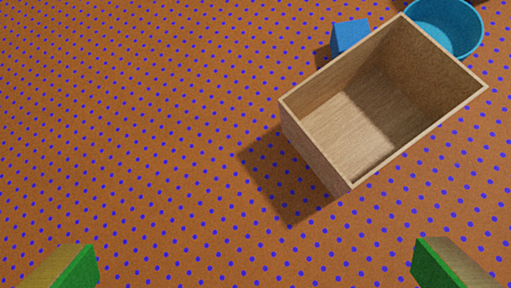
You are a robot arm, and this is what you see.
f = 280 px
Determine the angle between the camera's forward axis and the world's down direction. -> 18°
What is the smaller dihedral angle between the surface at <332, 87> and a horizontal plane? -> 90°
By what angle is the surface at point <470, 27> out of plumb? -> 2°
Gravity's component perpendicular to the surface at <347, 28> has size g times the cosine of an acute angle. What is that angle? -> 0°
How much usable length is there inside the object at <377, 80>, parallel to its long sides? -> 5 inches
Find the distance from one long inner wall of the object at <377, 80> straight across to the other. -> 3 inches
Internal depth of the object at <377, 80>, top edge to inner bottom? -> 3 inches
